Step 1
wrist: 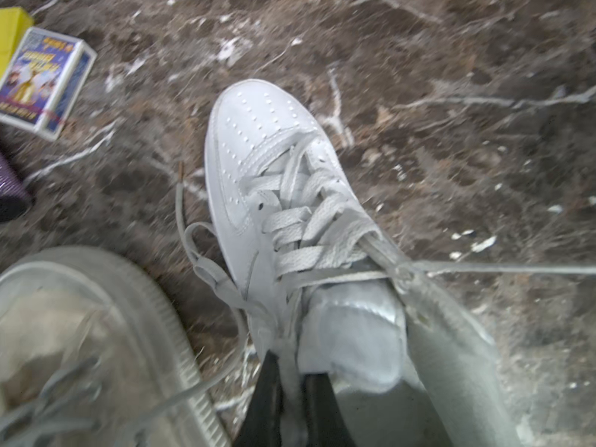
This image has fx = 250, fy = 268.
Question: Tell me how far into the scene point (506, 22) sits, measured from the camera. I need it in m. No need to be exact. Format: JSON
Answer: {"result_m": 0.22}

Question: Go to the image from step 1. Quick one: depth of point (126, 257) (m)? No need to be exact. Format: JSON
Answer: {"result_m": 0.20}

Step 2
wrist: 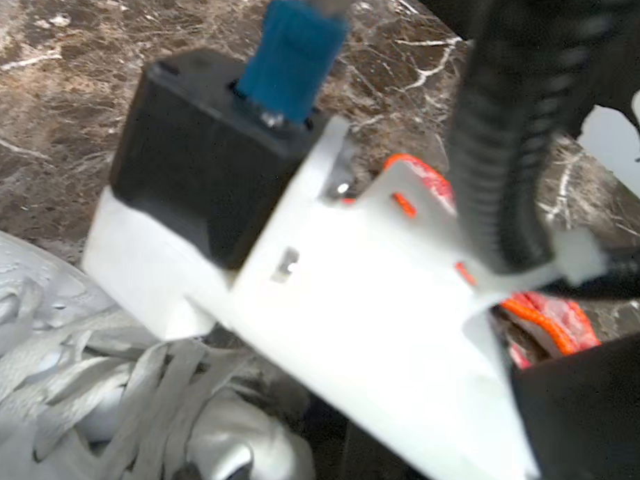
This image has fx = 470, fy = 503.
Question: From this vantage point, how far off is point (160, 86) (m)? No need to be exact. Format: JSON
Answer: {"result_m": 0.07}

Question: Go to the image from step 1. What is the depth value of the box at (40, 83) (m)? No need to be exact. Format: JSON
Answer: {"result_m": 0.21}

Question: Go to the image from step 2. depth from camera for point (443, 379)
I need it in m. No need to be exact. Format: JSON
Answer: {"result_m": 0.09}

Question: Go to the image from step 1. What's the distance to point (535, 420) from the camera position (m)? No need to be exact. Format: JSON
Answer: {"result_m": 0.17}

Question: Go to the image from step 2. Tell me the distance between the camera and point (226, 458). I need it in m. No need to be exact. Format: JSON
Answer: {"result_m": 0.09}

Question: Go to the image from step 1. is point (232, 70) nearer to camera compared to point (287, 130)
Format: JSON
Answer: {"result": false}

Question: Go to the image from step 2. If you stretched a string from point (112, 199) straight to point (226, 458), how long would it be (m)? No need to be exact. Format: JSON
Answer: {"result_m": 0.05}

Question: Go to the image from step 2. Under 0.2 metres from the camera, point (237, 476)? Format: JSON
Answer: {"result": true}

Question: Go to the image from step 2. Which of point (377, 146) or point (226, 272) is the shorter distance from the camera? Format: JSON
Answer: {"result": "point (226, 272)"}

